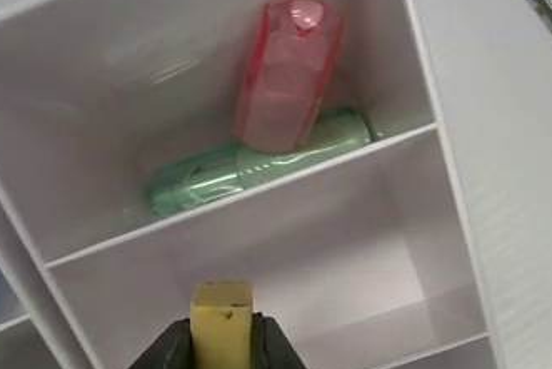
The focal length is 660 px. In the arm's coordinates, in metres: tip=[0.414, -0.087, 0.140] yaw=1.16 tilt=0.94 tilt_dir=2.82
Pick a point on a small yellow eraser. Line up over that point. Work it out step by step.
Small yellow eraser: at (224, 318)
Going straight down, the gripper lands at: (223, 333)
Offset right in the image ≈ 0.003 m
Offset up in the image ≈ 0.005 m
Image right, in the arm's axes = (cos(yaw), sin(yaw)) = (cos(1.16), sin(1.16)) = (0.399, 0.917)
Image up, in the arm's axes = (-sin(yaw), cos(yaw)) = (-0.917, 0.399)
Move = offset right × image right + offset up × image up = 0.003 × (0.399, 0.917) + 0.005 × (-0.917, 0.399) = (-0.003, 0.005) m
Goal = tip + move = (0.414, -0.087) + (-0.003, 0.005) = (0.411, -0.082) m
Length of the move = √((-0.003)² + 0.005²) = 0.006 m
Already lined up (within 0.02 m)? 0.006 < 0.02, so yes
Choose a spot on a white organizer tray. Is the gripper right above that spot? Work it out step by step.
White organizer tray: at (377, 27)
Going straight down, the gripper lands at: (223, 333)
Offset right in the image ≈ 0.037 m
Offset up in the image ≈ 0.071 m
Image right, in the arm's axes = (cos(yaw), sin(yaw)) = (cos(1.16), sin(1.16)) = (0.399, 0.917)
Image up, in the arm's axes = (-sin(yaw), cos(yaw)) = (-0.917, 0.399)
Move = offset right × image right + offset up × image up = 0.037 × (0.399, 0.917) + 0.071 × (-0.917, 0.399) = (-0.050, 0.062) m
Goal = tip + move = (0.414, -0.087) + (-0.050, 0.062) = (0.364, -0.025) m
Length of the move = √((-0.050)² + 0.062²) = 0.080 m
Lined up (within 0.02 m)? 0.080 ≥ 0.02, so no
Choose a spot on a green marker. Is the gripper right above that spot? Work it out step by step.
Green marker: at (245, 166)
Going straight down, the gripper lands at: (223, 333)
Offset right in the image ≈ -0.007 m (as if seen from straight overhead; perspective puts the point's pixel right of the landing spot)
Offset up in the image ≈ 0.056 m
Image right, in the arm's axes = (cos(yaw), sin(yaw)) = (cos(1.16), sin(1.16)) = (0.399, 0.917)
Image up, in the arm's axes = (-sin(yaw), cos(yaw)) = (-0.917, 0.399)
Move = offset right × image right + offset up × image up = -0.007 × (0.399, 0.917) + 0.056 × (-0.917, 0.399) = (-0.054, 0.016) m
Goal = tip + move = (0.414, -0.087) + (-0.054, 0.016) = (0.360, -0.071) m
Length of the move = √((-0.054)² + 0.016²) = 0.056 m
Lined up (within 0.02 m)? 0.056 ≥ 0.02, so no
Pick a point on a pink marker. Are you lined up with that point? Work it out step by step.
Pink marker: at (287, 69)
Going straight down, the gripper lands at: (223, 333)
Offset right in the image ≈ 0.014 m
Offset up in the image ≈ 0.068 m
Image right, in the arm's axes = (cos(yaw), sin(yaw)) = (cos(1.16), sin(1.16)) = (0.399, 0.917)
Image up, in the arm's axes = (-sin(yaw), cos(yaw)) = (-0.917, 0.399)
Move = offset right × image right + offset up × image up = 0.014 × (0.399, 0.917) + 0.068 × (-0.917, 0.399) = (-0.057, 0.040) m
Goal = tip + move = (0.414, -0.087) + (-0.057, 0.040) = (0.357, -0.047) m
Length of the move = √((-0.057)² + 0.040²) = 0.070 m
Lined up (within 0.02 m)? 0.070 ≥ 0.02, so no
